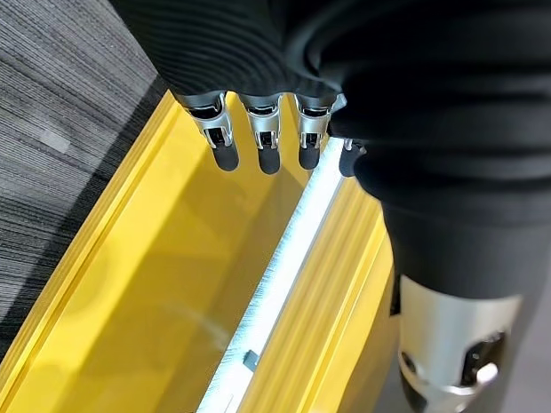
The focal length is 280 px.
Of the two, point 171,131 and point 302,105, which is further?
point 171,131

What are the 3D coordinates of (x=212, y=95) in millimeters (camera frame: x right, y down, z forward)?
(-25, -44, 114)

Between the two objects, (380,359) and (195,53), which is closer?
(195,53)

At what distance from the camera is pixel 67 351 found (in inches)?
13.92

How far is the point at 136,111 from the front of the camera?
518 millimetres

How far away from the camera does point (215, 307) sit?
0.551 meters

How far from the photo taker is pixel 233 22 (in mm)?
67

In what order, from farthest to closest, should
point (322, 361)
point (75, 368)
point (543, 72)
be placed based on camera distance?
point (75, 368)
point (322, 361)
point (543, 72)

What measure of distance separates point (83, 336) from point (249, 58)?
434mm

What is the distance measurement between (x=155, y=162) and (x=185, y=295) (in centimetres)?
23.2

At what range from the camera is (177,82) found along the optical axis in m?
0.099

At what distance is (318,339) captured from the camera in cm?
16.6

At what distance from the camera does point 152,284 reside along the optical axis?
0.428 m

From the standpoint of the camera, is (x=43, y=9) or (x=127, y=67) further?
(x=127, y=67)

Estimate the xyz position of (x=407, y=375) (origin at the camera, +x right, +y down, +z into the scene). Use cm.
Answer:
(3.7, 4.7, 7.4)

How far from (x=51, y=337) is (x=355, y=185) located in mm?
400

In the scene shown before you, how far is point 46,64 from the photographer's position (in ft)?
1.364

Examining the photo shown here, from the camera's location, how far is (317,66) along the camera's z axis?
65mm

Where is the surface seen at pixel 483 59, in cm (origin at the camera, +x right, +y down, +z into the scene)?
(3.1, -2.2, 4.3)

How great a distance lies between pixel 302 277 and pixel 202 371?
0.510m

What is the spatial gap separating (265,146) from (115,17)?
46.6 centimetres

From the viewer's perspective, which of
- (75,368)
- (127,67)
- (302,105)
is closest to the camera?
(302,105)

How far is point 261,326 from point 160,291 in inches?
15.35
